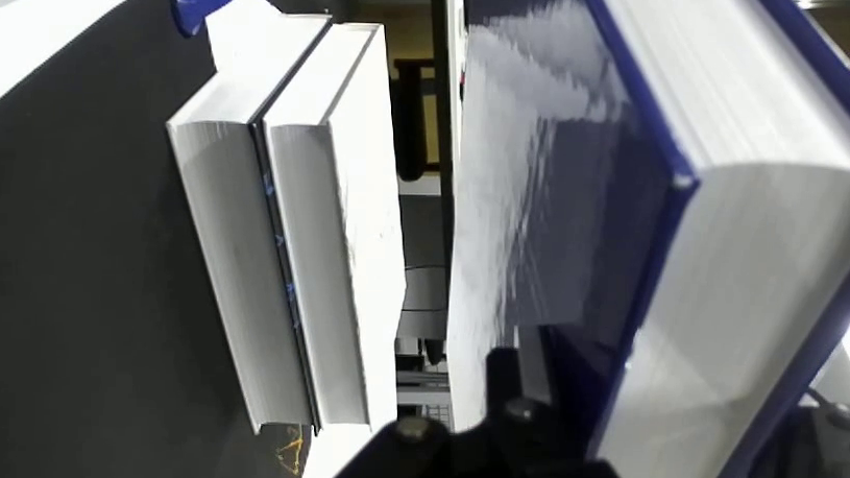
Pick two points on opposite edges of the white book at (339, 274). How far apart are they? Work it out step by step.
True span ≈ 24.8 cm
Edge pixels: (320, 41), (352, 421)
Apparent span = √((352 − 320)² + (421 − 41)²) = 381 px
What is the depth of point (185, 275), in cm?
41.2
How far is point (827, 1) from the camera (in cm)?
326.4
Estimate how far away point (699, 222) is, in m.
0.095
